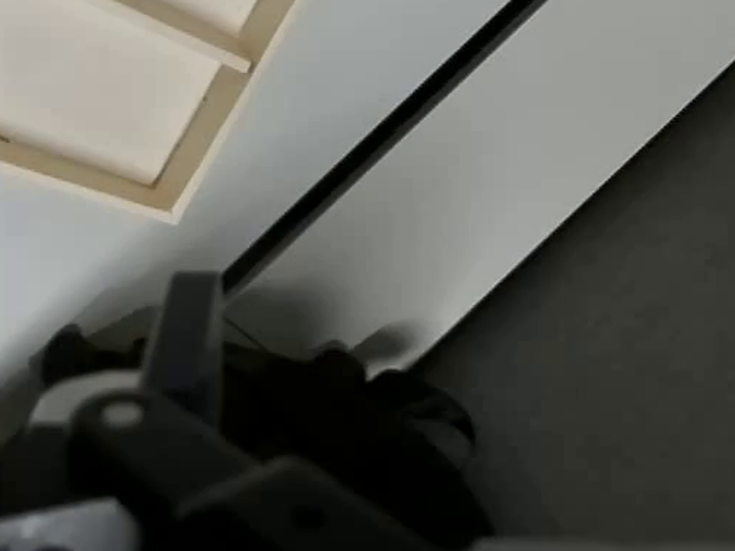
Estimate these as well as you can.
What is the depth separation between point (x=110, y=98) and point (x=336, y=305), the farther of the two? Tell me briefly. Subtracting the depth of point (x=110, y=98) from that of point (x=336, y=305) gives 15.7 cm.
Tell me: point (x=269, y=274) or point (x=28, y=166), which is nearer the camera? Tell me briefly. Between point (x=269, y=274) and point (x=28, y=166), the lens is nearest to point (x=28, y=166).
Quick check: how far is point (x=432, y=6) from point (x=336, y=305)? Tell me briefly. The 3D distance between point (x=432, y=6) and point (x=336, y=305) comes to 19.1 cm.
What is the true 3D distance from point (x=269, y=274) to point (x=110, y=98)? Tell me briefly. Taking depth into account, point (x=269, y=274) and point (x=110, y=98) are 15.7 cm apart.
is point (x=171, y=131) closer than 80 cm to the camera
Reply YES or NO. YES
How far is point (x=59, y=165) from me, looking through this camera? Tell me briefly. Seen from the camera, point (x=59, y=165) lies at a depth of 49.3 cm.
